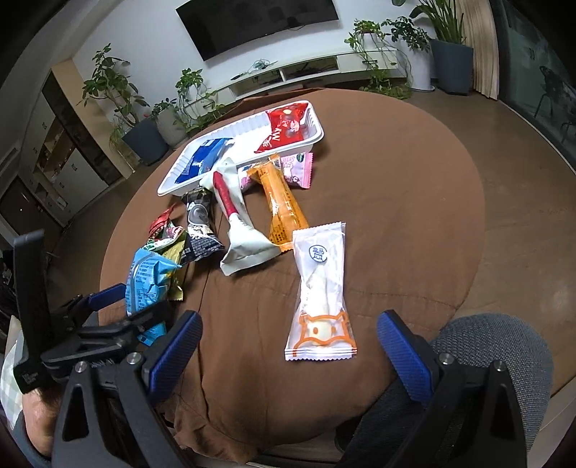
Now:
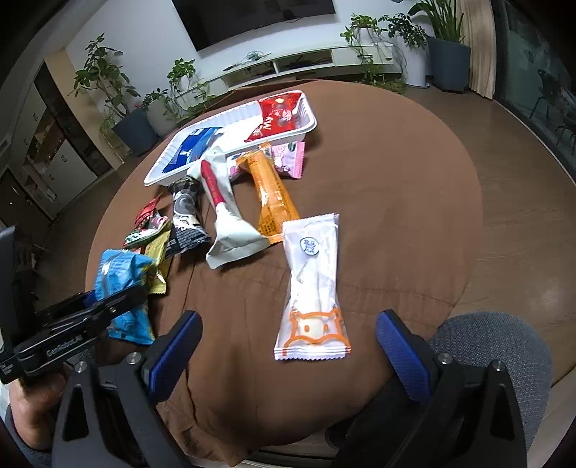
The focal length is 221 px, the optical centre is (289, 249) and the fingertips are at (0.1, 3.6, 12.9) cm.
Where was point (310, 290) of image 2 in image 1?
[319, 295]
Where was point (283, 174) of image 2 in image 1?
[292, 184]
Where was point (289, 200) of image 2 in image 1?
[299, 210]
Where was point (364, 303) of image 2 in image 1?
[369, 307]
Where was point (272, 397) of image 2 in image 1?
[282, 397]
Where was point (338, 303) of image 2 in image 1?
[345, 307]
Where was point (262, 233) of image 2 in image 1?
[273, 241]
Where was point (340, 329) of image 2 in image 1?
[347, 331]
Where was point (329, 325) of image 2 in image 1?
[336, 327]
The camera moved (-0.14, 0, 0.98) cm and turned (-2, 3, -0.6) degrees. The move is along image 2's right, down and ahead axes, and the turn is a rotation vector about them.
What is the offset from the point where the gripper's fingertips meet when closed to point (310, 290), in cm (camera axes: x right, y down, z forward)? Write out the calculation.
In image 1: (319, 295)
Lens distortion: small
With the camera's turn undone = (319, 295) rotated by (2, -3, 0.6) degrees = (307, 287)
Parallax in x = 307 - 310 = -3 px, too small to triangulate
Estimated depth ~ 13.6 cm
Right of the camera = (x - centre x) * depth / focal length = (310 - 289) * 13.6 / 221 = 1.3 cm
Down from the camera = (y - centre y) * depth / focal length = (290 - 249) * 13.6 / 221 = 2.5 cm
Offset = (right, down, depth) - fingertips = (1.3, 2.5, 13.6) - (0.1, 3.6, 12.9) = (1.2, -1.1, 0.7) cm
If I closed now, would that point be between the fingertips? maybe
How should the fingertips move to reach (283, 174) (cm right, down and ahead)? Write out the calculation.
In image 1: (292, 184)
Lens distortion: small
With the camera's turn undone = (292, 184) rotated by (2, -3, 0.6) degrees = (281, 175)
Parallax in x = 281 - 283 = -2 px, too small to triangulate
Estimated depth ~ 22.8 cm
Right of the camera ~ -0.6 cm
Down from the camera ~ -8.1 cm
Offset = (right, down, depth) - fingertips = (-0.6, -8.1, 22.8) - (0.1, 3.6, 12.9) = (-0.7, -11.7, 9.9) cm
If I closed now, would that point be between the fingertips? no
